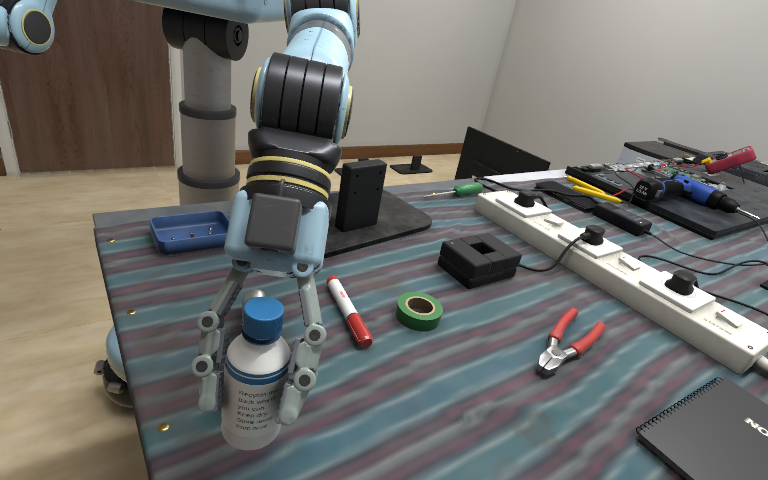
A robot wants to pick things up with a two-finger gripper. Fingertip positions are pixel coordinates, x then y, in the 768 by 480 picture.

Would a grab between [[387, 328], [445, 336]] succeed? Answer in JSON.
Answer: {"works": false, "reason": "slips"}

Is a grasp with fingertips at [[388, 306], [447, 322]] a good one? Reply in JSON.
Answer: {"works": true}

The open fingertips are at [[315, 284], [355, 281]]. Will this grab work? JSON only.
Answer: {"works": false, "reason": "off_balance"}

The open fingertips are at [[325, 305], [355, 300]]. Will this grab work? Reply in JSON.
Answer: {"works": true}

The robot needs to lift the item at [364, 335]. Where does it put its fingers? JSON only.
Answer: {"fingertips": [[322, 311], [367, 311]]}

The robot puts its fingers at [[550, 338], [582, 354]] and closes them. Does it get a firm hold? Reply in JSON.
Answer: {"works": false, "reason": "too_narrow"}

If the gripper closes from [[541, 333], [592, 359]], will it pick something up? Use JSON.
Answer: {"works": true}

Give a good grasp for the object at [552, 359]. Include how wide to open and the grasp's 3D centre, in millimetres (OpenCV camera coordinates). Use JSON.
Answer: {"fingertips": [[541, 331], [592, 359]], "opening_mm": 71, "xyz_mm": [247, 143, 614]}

